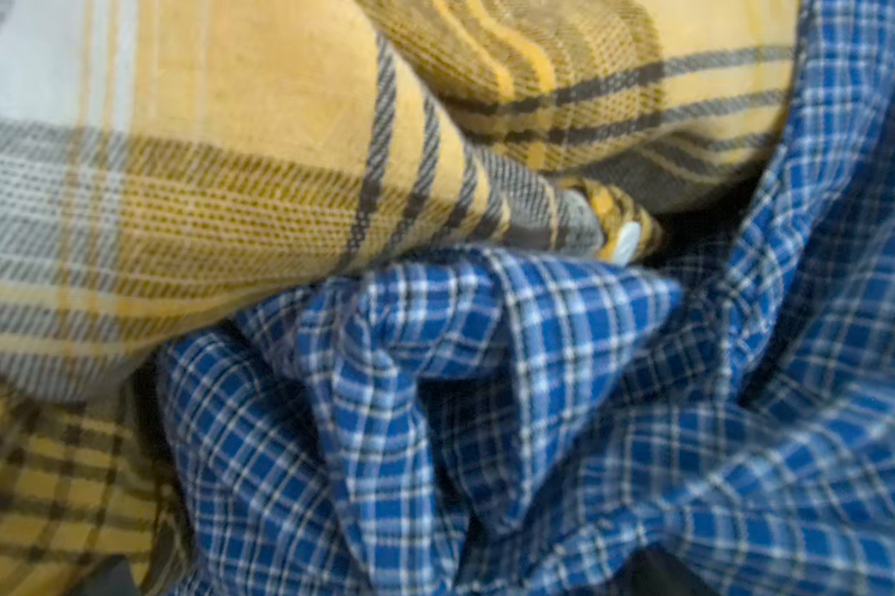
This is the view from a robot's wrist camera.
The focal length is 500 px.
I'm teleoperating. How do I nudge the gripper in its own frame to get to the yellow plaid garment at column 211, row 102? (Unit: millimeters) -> left 22 mm, up 78 mm, forward 10 mm
